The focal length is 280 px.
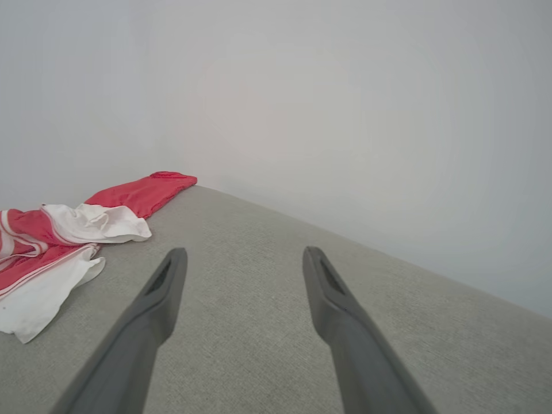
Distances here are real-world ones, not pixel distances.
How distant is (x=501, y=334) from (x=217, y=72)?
2.162ft

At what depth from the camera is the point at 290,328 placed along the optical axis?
11.35 inches

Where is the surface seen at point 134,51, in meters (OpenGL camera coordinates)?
(-0.421, 0.466, -0.799)

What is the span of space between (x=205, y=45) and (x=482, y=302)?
68.3 centimetres

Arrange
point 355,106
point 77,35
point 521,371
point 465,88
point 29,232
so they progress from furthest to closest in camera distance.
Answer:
1. point 77,35
2. point 355,106
3. point 465,88
4. point 29,232
5. point 521,371

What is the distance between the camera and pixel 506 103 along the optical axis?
1.344 ft

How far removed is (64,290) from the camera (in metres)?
0.308

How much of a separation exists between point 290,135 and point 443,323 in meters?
0.415

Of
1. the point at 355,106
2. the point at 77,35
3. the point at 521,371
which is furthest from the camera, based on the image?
the point at 77,35

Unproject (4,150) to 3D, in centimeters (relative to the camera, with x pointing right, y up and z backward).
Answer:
(-69.8, 14.5, -63.9)

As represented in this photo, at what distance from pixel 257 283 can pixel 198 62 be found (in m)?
0.570

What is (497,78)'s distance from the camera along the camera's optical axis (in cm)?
40.4

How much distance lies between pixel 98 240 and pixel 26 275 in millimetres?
97

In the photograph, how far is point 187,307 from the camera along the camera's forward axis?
301 mm

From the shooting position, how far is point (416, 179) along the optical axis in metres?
0.504

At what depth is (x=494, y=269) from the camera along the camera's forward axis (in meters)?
0.490

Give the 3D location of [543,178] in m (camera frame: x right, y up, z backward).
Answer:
(0.357, 0.038, -0.418)

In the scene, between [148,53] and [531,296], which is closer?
[531,296]

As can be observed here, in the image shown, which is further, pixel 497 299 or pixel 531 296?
pixel 531 296

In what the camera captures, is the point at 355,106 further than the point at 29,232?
Yes

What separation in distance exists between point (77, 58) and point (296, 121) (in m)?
0.657

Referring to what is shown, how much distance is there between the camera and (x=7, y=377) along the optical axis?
0.232 metres

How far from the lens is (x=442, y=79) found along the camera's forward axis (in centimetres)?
43.6
